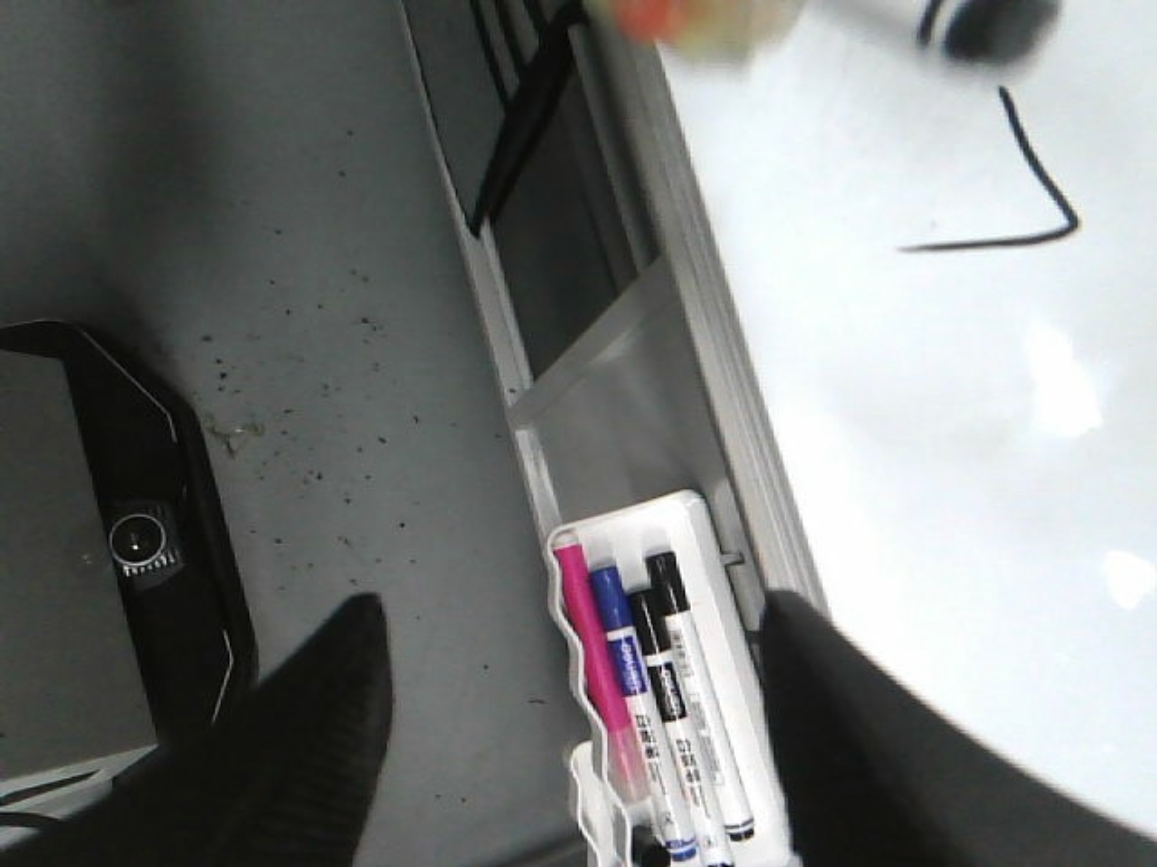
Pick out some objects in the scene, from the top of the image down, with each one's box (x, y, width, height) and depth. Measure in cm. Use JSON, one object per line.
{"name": "white plastic tray", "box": [544, 491, 253, 376], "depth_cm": 44.9}
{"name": "pink marker", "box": [553, 533, 94, 269], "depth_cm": 42.7}
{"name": "blue marker", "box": [591, 565, 107, 298], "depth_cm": 42.5}
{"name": "black marker", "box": [629, 591, 105, 276], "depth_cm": 43.9}

